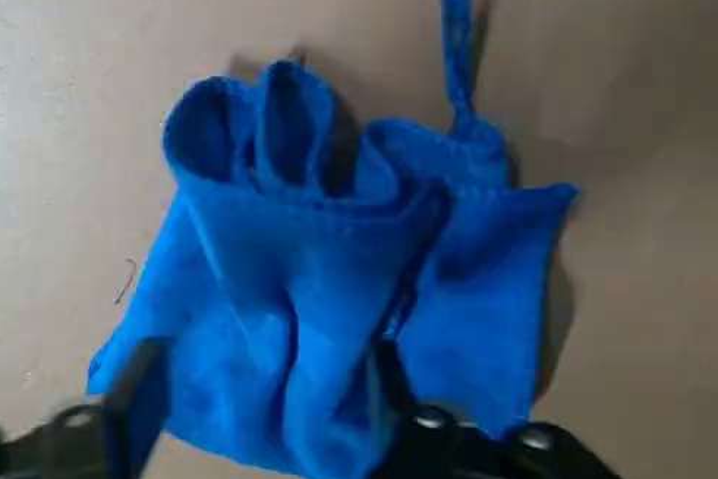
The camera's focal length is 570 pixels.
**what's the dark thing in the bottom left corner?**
it's one of the gripper's black fingers.

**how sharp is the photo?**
a bit soft and blurry

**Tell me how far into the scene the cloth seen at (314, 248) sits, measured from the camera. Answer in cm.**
Looks like 14.1 centimeters.

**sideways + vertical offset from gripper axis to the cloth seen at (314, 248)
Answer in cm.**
Move 1.2 centimeters to the right and 3.4 centimeters up.

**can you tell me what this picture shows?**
a crumpled blue fabric item, which looks like a small drawstring pouch, lies on a plain brownish surface with dark gripper fingers at the bottom edge.

